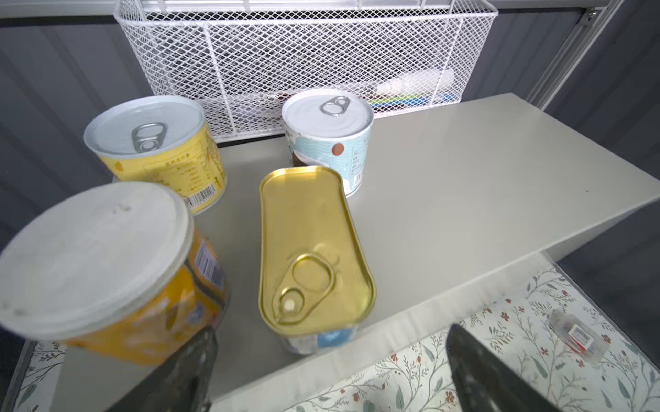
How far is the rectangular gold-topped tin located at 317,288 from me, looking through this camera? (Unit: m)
0.111 meters
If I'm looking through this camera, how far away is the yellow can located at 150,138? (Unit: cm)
15.7 centimeters
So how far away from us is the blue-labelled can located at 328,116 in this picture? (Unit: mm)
187 millimeters
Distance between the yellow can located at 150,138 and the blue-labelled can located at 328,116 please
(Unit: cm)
12.7 centimeters
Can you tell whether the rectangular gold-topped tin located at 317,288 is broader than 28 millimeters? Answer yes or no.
yes
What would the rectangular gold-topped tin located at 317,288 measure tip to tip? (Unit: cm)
9.9 centimeters
